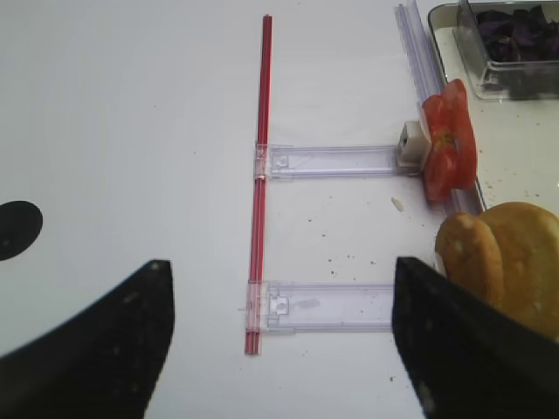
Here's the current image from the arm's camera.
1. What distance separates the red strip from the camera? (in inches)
15.1 inches
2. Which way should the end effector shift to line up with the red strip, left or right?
left
